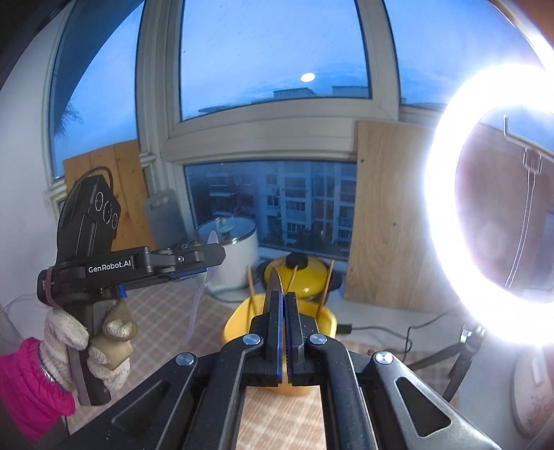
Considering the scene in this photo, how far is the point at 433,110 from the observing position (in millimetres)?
327

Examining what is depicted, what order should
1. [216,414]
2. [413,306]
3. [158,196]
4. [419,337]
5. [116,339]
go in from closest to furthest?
[216,414]
[116,339]
[419,337]
[413,306]
[158,196]

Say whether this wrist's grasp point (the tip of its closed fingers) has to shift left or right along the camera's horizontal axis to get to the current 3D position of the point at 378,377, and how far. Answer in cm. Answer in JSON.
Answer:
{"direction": "right", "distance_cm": 3.3}

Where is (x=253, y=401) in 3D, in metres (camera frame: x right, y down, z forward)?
(-0.044, 0.274, 0.286)

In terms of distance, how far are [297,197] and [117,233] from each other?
1.854 feet

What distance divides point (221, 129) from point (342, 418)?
615 mm

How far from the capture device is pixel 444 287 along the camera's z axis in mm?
381

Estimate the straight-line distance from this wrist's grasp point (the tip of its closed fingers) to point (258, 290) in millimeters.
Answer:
437

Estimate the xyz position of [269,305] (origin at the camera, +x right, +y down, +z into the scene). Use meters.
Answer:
(-0.005, 0.033, 0.106)

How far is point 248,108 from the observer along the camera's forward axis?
461mm

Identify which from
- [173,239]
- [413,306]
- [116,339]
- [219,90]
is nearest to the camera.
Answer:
[116,339]

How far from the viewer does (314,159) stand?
19.72 inches

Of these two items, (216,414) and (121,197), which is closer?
(216,414)

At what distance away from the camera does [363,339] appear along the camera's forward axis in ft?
1.274

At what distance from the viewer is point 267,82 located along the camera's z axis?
1.421 feet

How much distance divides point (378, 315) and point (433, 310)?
155 millimetres

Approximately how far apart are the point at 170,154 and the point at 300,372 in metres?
0.751

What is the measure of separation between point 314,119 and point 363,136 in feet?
0.380

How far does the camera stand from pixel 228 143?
523mm

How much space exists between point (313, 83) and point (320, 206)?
32.5 centimetres

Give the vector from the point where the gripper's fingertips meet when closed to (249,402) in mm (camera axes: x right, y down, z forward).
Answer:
(-52, 239, 156)

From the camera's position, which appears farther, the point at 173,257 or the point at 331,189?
the point at 331,189

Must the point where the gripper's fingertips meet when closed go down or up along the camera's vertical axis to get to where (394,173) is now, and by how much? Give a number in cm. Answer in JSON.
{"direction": "up", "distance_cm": 17.0}

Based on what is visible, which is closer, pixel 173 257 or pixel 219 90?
pixel 173 257

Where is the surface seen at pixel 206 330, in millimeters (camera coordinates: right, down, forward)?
(-165, 201, 433)

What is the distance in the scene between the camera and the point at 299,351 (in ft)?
0.245

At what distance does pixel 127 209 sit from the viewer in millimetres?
547
